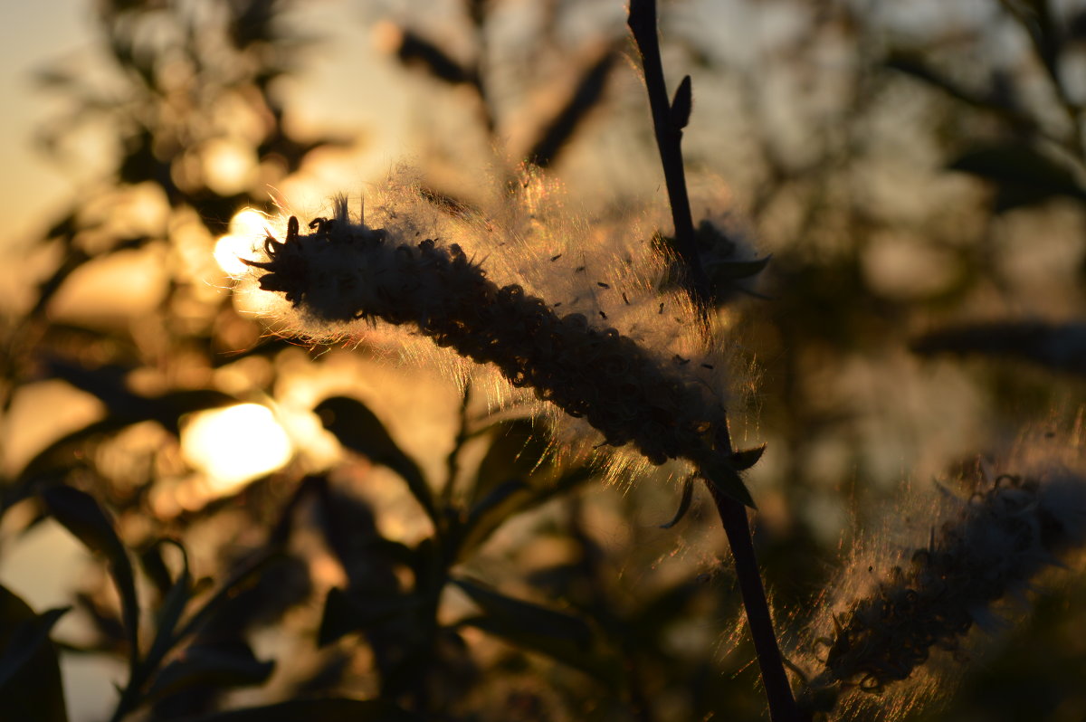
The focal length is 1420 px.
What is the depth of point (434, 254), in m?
0.15
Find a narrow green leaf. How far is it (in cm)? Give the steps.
Position in the image: (100, 543)
Opposite edges: (65, 487), (137, 658)
Size in the image = sqrt((137 - 65)^2 + (658 - 487)^2) = 186 px
Real size ≈ 2.7 cm
Depth = focal length * real size / size in the image = 1420 * 2.7 / 186 = 20.6 cm
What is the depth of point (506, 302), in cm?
15.1
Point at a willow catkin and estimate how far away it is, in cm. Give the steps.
Position in the image: (503, 332)
Opposite edges: (268, 237), (746, 498)
Size in the image = sqrt((746 - 268)^2 + (498 - 237)^2) = 545 px
Real size ≈ 5.8 cm
Depth = focal length * real size / size in the image = 1420 * 5.8 / 545 = 15.1 cm
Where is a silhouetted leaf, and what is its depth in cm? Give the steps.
Position in the image: (135, 402)
Opposite edges: (50, 369), (237, 402)
Size in the image = sqrt((237 - 50)^2 + (402 - 369)^2) = 190 px
Real size ≈ 3.3 cm
Depth = focal length * real size / size in the image = 1420 * 3.3 / 190 = 24.7 cm
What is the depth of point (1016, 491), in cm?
17.4
